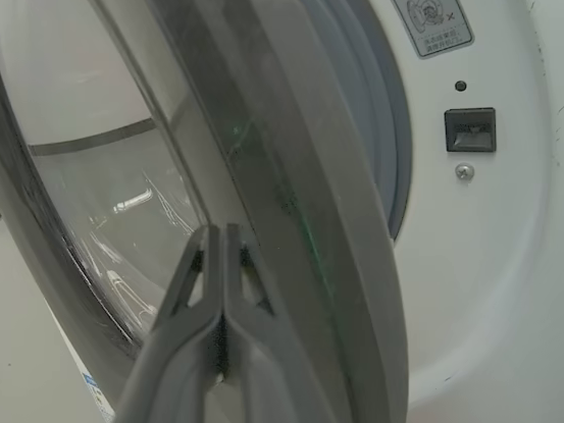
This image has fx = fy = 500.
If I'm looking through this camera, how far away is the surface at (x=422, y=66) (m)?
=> 0.25 meters
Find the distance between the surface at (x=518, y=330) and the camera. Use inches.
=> 11 inches
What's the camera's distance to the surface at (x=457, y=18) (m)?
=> 0.23 meters
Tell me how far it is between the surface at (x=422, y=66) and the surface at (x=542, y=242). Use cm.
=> 10 centimeters
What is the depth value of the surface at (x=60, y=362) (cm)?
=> 90 centimeters
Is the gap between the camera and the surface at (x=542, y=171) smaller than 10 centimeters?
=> no
